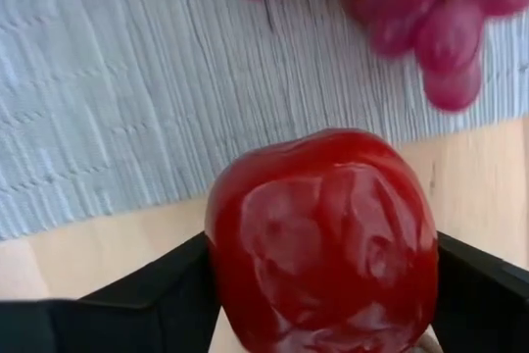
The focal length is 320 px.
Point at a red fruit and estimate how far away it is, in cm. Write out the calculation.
Pixel: (318, 225)
Edge pixels: (211, 241), (436, 241)
Size in the image = 436 - 211 = 225 px
True size ~ 5.6 cm
Distance from the camera = focal length * true size / size in the image = 320 * 5.6 / 225 = 8.0 cm
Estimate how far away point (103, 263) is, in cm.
12.9
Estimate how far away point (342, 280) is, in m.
0.074
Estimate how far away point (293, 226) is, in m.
0.073
